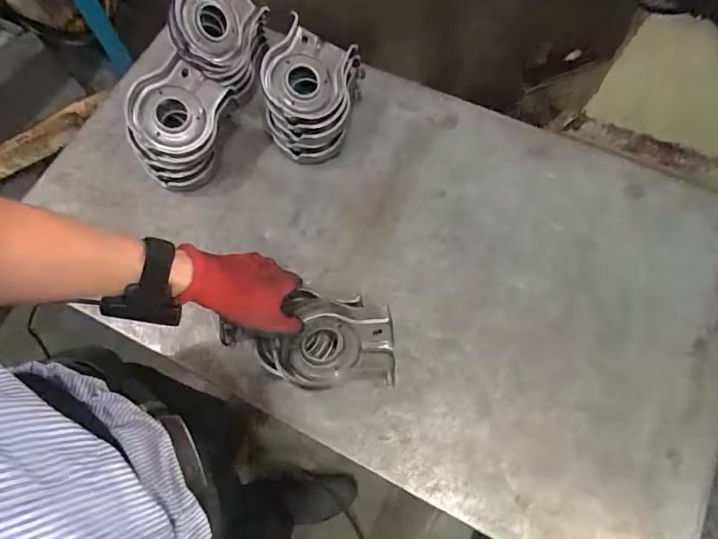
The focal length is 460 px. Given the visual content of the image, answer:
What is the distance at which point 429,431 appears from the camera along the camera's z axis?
1.673 feet

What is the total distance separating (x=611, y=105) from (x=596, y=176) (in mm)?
127

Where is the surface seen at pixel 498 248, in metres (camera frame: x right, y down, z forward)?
(0.173, -0.026, 0.583)

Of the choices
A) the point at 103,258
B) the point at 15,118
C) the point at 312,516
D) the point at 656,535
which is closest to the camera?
the point at 103,258

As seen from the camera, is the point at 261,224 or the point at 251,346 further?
the point at 261,224

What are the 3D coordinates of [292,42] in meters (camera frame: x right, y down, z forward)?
(-0.086, -0.287, 0.586)

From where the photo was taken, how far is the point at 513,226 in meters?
0.59

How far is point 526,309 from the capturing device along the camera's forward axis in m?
0.56

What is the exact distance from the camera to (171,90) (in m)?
0.58

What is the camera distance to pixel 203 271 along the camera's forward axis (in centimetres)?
40.1

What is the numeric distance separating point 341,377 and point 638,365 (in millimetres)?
338

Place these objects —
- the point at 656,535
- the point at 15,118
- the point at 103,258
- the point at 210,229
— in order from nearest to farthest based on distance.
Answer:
1. the point at 103,258
2. the point at 656,535
3. the point at 210,229
4. the point at 15,118

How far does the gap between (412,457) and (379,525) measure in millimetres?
787

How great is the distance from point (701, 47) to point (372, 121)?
0.39m

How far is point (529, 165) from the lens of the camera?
62.4cm

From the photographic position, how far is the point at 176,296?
396 mm

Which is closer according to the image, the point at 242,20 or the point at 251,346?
the point at 251,346

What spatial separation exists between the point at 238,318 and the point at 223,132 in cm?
32.6

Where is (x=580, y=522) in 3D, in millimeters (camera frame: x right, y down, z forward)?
(228, 262, 482)

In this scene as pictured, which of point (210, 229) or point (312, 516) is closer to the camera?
point (210, 229)

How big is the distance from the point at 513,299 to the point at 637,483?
0.755 feet

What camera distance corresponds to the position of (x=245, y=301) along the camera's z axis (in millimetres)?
414

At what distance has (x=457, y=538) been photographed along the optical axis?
1109 millimetres
